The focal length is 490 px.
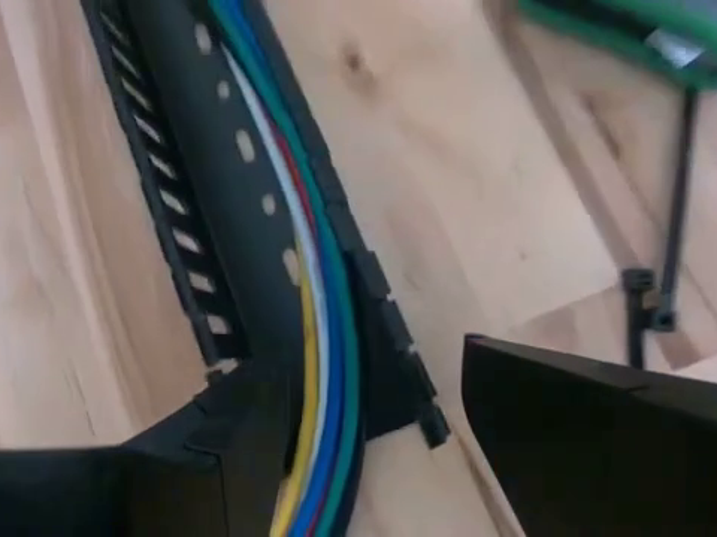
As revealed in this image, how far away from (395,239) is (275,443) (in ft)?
0.335

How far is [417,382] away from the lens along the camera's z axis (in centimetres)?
15.2

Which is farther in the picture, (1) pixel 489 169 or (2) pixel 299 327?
(1) pixel 489 169

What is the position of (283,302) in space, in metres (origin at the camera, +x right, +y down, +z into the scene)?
(-0.025, 0.011, 0.156)

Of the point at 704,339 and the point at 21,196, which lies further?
the point at 21,196

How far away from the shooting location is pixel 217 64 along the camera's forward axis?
16.6cm

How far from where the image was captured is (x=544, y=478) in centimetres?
7.8

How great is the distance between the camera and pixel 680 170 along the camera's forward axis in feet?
0.556

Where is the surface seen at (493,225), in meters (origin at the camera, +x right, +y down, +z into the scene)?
(0.046, -0.015, 0.170)

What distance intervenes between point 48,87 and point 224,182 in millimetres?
96

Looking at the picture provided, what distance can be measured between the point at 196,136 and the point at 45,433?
0.119 metres

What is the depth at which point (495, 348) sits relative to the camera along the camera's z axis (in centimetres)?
9.1

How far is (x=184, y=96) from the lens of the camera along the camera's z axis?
0.559ft

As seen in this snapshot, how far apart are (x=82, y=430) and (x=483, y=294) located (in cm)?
14.7

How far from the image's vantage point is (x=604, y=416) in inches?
2.56

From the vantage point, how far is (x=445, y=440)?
15.7 centimetres

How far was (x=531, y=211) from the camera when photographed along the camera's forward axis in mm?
170

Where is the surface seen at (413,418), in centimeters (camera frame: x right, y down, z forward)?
(1.7, 4.9, 15.7)

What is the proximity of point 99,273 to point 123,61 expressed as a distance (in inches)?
3.07

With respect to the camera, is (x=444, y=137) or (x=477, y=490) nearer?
(x=477, y=490)

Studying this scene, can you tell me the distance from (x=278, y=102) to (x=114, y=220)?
0.259ft
